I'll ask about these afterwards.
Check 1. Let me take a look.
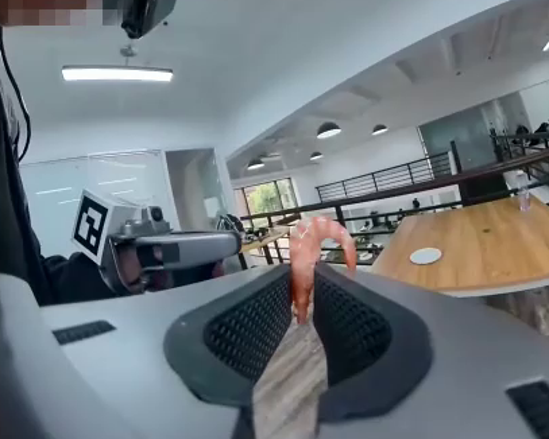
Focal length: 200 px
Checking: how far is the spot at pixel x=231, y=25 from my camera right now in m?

The camera sees the spot at pixel x=231, y=25 at a depth of 1.8 m.

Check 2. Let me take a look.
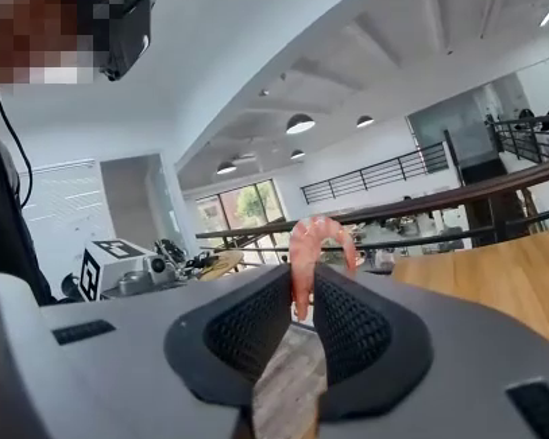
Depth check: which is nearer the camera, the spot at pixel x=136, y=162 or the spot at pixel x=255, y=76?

Of the spot at pixel x=136, y=162 and the spot at pixel x=255, y=76, nearest the camera position is the spot at pixel x=255, y=76.

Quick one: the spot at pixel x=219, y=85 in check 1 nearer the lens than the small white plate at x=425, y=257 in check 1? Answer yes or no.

No

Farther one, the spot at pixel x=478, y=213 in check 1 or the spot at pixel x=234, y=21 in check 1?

From the camera's viewpoint, the farther of the spot at pixel x=478, y=213 in check 1 and the spot at pixel x=234, y=21 in check 1 is the spot at pixel x=234, y=21 in check 1.

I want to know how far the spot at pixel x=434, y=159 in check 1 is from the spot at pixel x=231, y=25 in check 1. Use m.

The distance of the spot at pixel x=434, y=159 in check 1 from the spot at pixel x=231, y=25 in check 1 is about 6.1 m.

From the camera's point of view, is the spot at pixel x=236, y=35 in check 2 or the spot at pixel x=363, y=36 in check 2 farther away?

Of the spot at pixel x=363, y=36 in check 2 and the spot at pixel x=236, y=35 in check 2, the one farther from the camera is the spot at pixel x=363, y=36 in check 2.

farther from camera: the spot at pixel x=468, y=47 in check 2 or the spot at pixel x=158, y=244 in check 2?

Of the spot at pixel x=468, y=47 in check 2 and the spot at pixel x=158, y=244 in check 2, the more remote from the camera is the spot at pixel x=468, y=47 in check 2.

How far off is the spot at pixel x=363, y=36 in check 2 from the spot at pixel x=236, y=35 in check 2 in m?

The spot at pixel x=363, y=36 in check 2 lies at a distance from the spot at pixel x=236, y=35 in check 2 of about 2.8 m.

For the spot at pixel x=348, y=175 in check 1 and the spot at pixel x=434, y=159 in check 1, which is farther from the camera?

Of the spot at pixel x=348, y=175 in check 1 and the spot at pixel x=434, y=159 in check 1, the more distant from the viewpoint is the spot at pixel x=348, y=175 in check 1.

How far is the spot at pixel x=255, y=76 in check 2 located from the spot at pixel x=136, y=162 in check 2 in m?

The distance of the spot at pixel x=255, y=76 in check 2 from the spot at pixel x=136, y=162 in check 2 is about 2.2 m.

